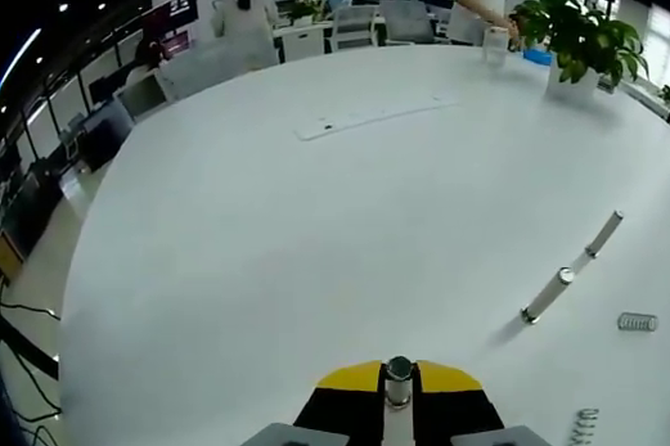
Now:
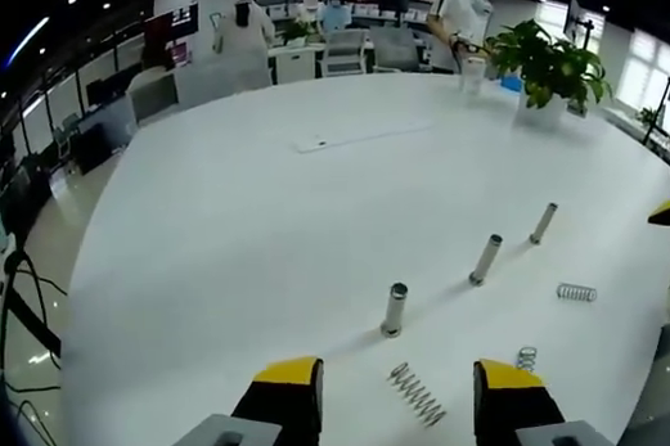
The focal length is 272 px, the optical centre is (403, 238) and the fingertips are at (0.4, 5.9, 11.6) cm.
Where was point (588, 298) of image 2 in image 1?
[648, 328]
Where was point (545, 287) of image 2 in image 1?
[605, 316]
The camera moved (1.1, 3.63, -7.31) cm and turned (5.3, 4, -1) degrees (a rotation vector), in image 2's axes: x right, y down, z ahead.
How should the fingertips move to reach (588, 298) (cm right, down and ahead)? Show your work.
Same point in image 1: (648, 328)
Lens distortion: too large to triangulate
Depth: about 25.5 cm
Right of the camera: about 21.3 cm
Down from the camera: about 6.9 cm
From the fingertips = (right, down, depth) - fingertips = (21.3, 6.9, 25.5) - (0.4, 5.9, 11.6) = (20.9, 1.0, 13.9) cm
Between the fingers? no
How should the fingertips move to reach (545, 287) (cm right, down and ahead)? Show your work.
Same point in image 1: (605, 316)
Lens distortion: too large to triangulate
Depth: about 26.5 cm
Right of the camera: about 15.6 cm
Down from the camera: about 5.3 cm
From the fingertips = (right, down, depth) - fingertips = (15.6, 5.3, 26.5) - (0.4, 5.9, 11.6) = (15.2, -0.6, 14.9) cm
Between the fingers? no
